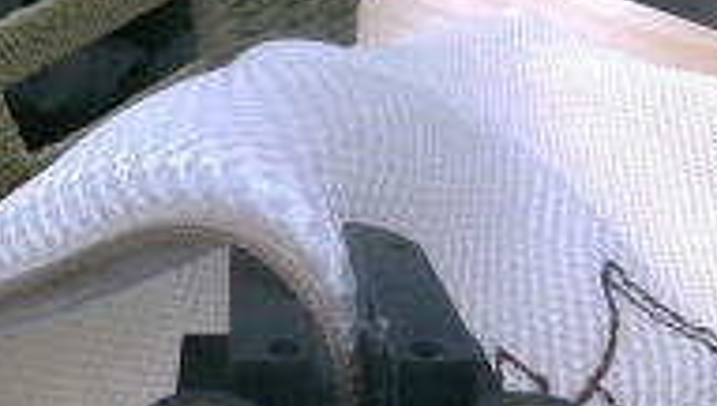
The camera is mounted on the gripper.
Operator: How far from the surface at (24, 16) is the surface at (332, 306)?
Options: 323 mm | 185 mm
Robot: 185 mm
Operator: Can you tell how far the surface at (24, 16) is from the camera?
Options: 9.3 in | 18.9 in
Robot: 9.3 in
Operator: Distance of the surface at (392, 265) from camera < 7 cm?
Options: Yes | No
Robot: No
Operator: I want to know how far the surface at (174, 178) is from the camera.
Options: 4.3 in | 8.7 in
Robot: 4.3 in
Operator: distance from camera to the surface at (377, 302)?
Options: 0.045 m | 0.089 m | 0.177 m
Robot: 0.089 m
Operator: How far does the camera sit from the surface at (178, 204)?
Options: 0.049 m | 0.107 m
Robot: 0.107 m
